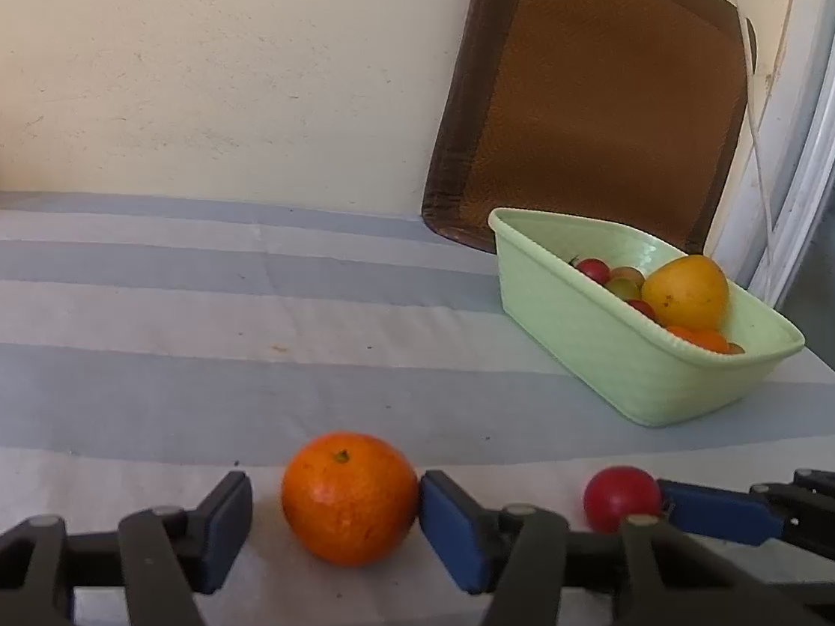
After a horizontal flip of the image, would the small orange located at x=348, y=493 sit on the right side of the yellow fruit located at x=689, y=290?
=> yes
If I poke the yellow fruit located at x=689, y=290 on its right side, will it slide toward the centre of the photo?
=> yes
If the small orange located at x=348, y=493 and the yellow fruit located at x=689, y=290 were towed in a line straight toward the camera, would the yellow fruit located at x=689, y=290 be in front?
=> no
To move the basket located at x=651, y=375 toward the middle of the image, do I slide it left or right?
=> left
